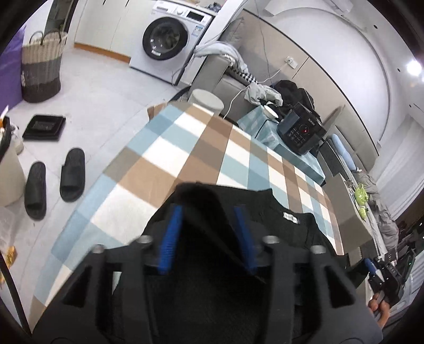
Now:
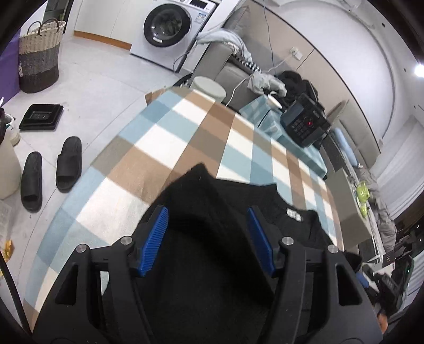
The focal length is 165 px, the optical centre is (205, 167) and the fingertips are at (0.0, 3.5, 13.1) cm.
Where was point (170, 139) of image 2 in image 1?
[173, 150]
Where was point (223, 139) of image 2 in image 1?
[222, 149]
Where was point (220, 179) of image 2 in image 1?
[220, 185]
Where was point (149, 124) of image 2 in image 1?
[154, 136]
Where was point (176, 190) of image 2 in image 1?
[181, 195]
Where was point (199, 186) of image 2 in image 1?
[201, 192]
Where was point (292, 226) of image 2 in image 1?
[289, 228]
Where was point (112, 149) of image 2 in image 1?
[122, 159]
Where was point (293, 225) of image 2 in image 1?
[290, 227]
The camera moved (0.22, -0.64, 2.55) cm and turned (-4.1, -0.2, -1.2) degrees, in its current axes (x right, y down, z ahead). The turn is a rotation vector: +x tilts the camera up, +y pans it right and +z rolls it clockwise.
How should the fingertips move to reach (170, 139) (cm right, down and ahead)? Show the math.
Same point in image 1: (173, 150)
Lens distortion: small
Without the rotation = (173, 150) rotated by (4.1, 0.2, 1.2) degrees = (174, 137)
Disparity in x = 174 - 170 = 4 px, too small to triangulate
Depth by eye ~ 25.2 cm
Right of the camera ~ -5.5 cm
Down from the camera ~ -4.5 cm
From the fingertips = (right, down, depth) - fingertips = (-5.5, -4.5, 25.2) - (0.0, 3.5, 13.1) = (-5.5, -8.0, 12.1) cm
Between the fingers? no
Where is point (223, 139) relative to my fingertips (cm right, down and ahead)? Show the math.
Same point in image 1: (222, 149)
Lens distortion: small
Without the rotation = (222, 149) rotated by (4.1, 0.2, 1.2) degrees = (223, 137)
Disparity in y = 137 - 139 = -2 px, too small to triangulate
Depth by eye ~ 32.4 cm
Right of the camera ~ 3.6 cm
Down from the camera ~ -5.7 cm
From the fingertips = (right, down, depth) - fingertips = (3.6, -5.7, 32.4) - (0.0, 3.5, 13.1) = (3.6, -9.2, 19.3) cm
Between the fingers? no
